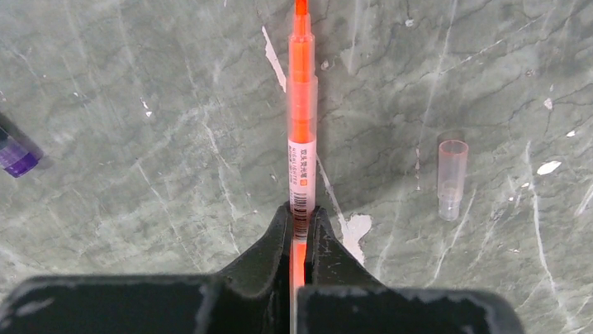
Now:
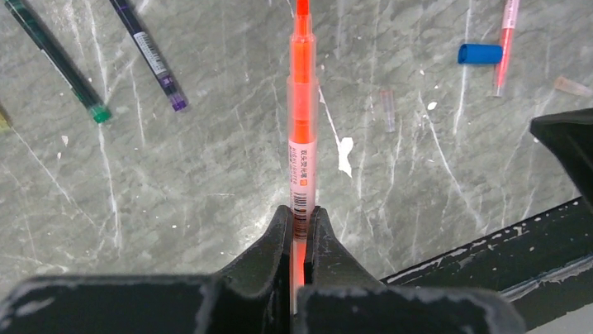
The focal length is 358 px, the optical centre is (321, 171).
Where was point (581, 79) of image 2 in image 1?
out of view
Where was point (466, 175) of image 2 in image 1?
[574, 271]
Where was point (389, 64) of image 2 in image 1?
[473, 86]
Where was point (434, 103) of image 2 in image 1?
[553, 164]
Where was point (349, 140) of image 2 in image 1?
[365, 219]
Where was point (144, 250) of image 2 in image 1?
hidden
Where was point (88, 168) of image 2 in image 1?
out of view
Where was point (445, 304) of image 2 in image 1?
on the gripper
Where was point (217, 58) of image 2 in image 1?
[73, 70]
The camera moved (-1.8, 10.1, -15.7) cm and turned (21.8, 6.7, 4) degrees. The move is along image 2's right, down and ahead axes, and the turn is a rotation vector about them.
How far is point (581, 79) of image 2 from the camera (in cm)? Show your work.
In image 1: out of view, so can't triangulate
Depth ≈ 31.0 cm
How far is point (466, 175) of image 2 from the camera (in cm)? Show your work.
In image 1: (574, 271)
Lens distortion: small
With the camera's turn undone = (574, 271) rotated by (-21.8, -6.7, -4) degrees = (567, 407)
Shift in y = 407 - 175 = 232 px
Pixels from centre = 407 - 171 = 236 px
Depth = (focal length · move down - pixels from centre · move ahead) / shift = (358 · 10.1 - 236 · (-15.7)) / 232 = (3615.8 - (-3705.2)) / 232 = 7321 / 232 = 31.6 cm
